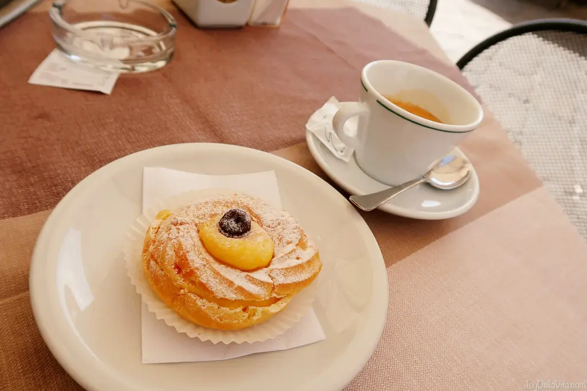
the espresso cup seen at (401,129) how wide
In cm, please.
Close to 8.2 cm.
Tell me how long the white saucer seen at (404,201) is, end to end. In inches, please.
4.5 in, roughly.
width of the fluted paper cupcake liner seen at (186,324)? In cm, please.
It's about 9.3 cm across.
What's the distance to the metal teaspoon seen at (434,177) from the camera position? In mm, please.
Approximately 378 mm.
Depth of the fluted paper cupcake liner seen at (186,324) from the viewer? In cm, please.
Around 26.0 cm.
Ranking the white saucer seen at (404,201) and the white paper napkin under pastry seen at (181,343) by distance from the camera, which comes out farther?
That would be the white saucer.
